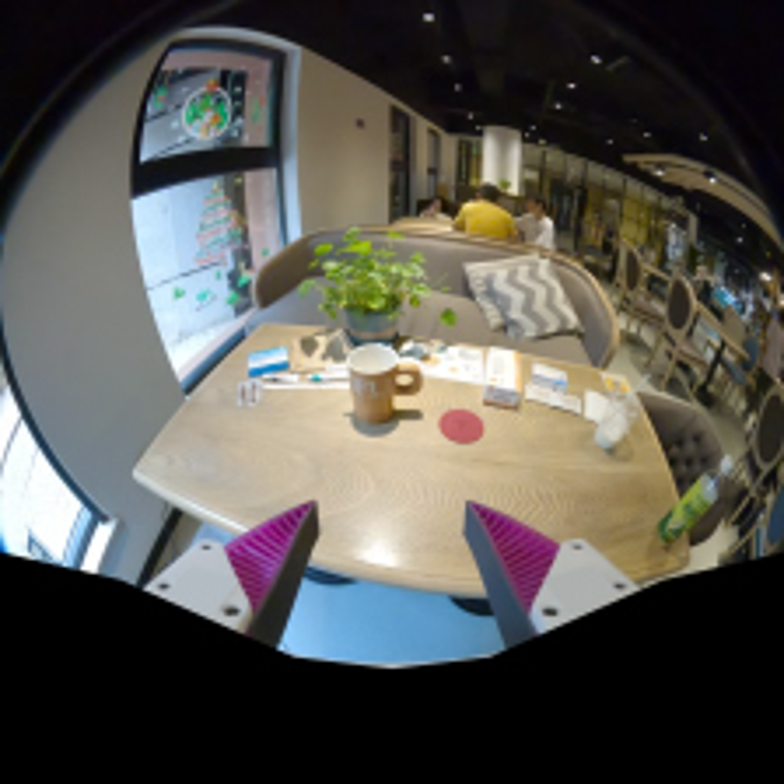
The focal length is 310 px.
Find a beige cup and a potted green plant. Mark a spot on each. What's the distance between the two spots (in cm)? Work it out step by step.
Beige cup: at (372, 369), depth ≈ 54.3 cm
Potted green plant: at (365, 281), depth ≈ 66.2 cm
Offset across the image ≈ 21.0 cm
Depth offset = 66.2 - 54.3 = 11.9 cm
Distance = sqrt(offset across the image^2 + depth offset^2) = sqrt(21.0^2 + 11.9^2) = 24.1 cm
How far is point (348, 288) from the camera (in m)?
0.676
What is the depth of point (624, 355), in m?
2.276
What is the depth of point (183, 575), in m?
0.066
